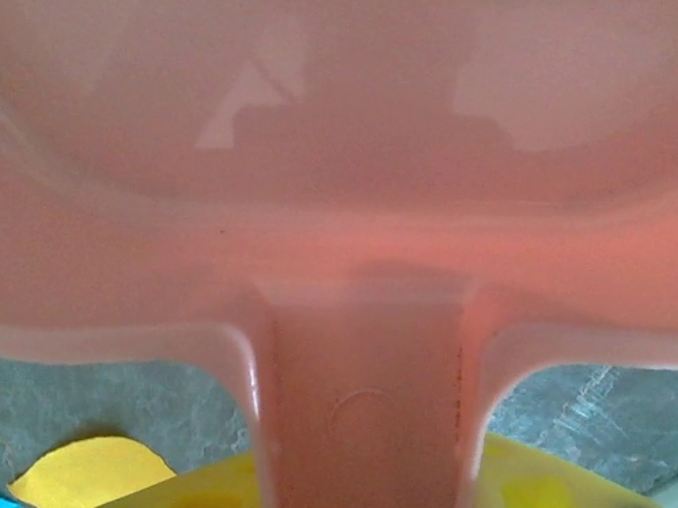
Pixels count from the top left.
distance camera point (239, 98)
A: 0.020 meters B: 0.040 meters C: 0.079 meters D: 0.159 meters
C: 0.079 meters
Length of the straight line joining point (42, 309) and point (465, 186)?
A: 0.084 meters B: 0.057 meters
B: 0.057 meters
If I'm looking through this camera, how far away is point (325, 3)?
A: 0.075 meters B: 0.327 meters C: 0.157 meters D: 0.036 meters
A: 0.075 meters
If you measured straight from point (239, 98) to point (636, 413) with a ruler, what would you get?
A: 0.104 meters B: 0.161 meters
B: 0.161 meters
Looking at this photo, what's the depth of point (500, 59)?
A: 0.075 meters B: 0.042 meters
A: 0.075 meters
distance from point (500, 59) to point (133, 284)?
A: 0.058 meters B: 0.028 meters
A: 0.058 meters
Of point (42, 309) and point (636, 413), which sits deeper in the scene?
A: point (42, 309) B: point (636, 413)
B: point (636, 413)
